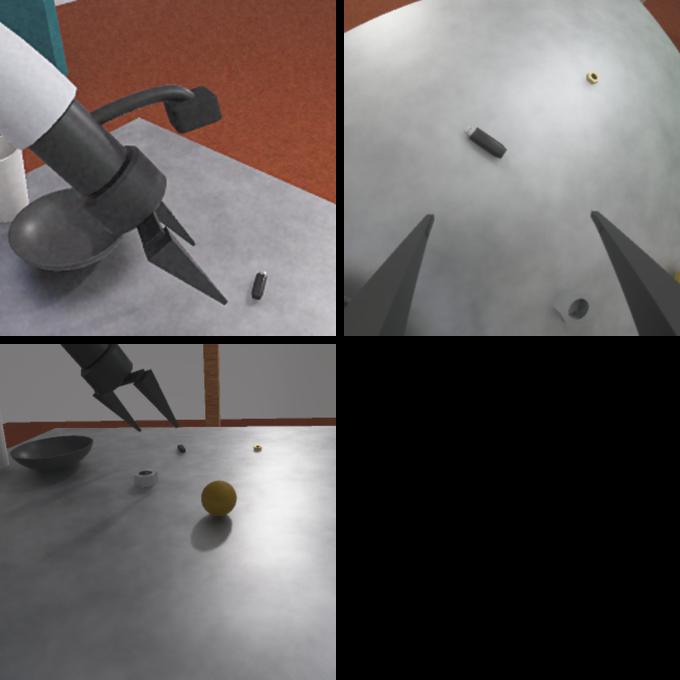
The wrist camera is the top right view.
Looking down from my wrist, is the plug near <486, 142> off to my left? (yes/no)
yes
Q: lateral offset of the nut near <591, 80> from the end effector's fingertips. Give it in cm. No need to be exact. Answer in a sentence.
Seen from the wrist camera, the nut near <591, 80> is offset from the fingertips by 9 centimetres right.
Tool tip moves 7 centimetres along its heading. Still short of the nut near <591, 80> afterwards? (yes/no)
yes
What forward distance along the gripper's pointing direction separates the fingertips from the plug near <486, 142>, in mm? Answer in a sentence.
The axial distance from the jaws to the plug near <486, 142> is 72 millimetres.
